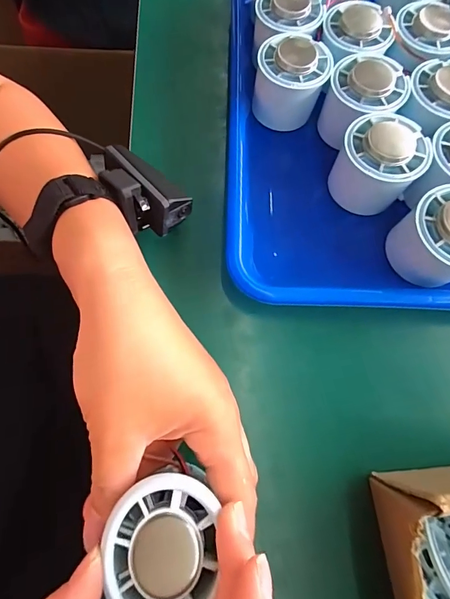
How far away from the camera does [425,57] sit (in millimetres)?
259

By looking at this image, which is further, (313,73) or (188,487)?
(313,73)

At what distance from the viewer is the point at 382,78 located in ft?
0.78

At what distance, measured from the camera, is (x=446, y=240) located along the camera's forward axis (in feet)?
0.73

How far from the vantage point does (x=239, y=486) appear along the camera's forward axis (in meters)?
0.20

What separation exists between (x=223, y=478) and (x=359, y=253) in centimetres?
17.5

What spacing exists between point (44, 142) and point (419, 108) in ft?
0.88

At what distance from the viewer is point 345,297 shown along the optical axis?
0.792 feet

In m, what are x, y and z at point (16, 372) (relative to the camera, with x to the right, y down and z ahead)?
(-0.259, 0.085, 0.473)

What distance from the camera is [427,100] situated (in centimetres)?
24.7

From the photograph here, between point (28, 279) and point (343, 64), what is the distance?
1.421 feet

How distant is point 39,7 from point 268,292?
3.106 ft

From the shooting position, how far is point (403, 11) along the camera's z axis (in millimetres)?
262

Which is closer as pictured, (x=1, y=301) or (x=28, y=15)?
(x=1, y=301)

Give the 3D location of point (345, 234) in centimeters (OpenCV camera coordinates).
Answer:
(9.0, -5.2, 28.1)

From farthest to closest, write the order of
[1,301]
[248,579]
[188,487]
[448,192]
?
1. [1,301]
2. [448,192]
3. [188,487]
4. [248,579]

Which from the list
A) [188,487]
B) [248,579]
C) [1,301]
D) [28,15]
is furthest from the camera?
[28,15]

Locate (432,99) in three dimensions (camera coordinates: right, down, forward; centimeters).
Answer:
(14.5, -14.1, 24.7)

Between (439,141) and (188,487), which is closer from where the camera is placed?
(188,487)

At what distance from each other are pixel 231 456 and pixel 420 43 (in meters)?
0.31

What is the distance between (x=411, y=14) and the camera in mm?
262

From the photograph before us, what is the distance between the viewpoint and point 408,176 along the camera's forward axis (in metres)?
0.23
